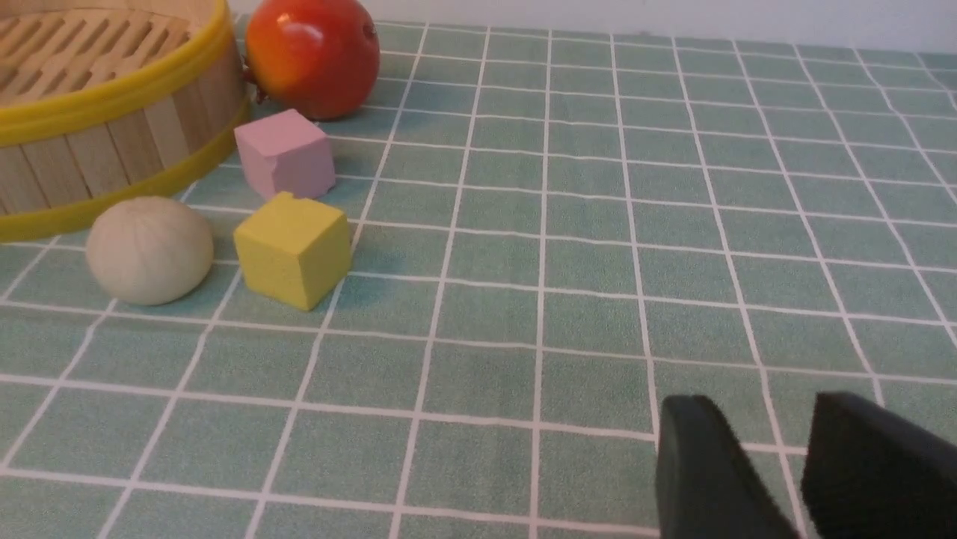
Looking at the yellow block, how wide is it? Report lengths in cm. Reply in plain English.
Close to 5.4 cm.
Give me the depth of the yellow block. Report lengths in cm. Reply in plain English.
Around 29.1 cm.
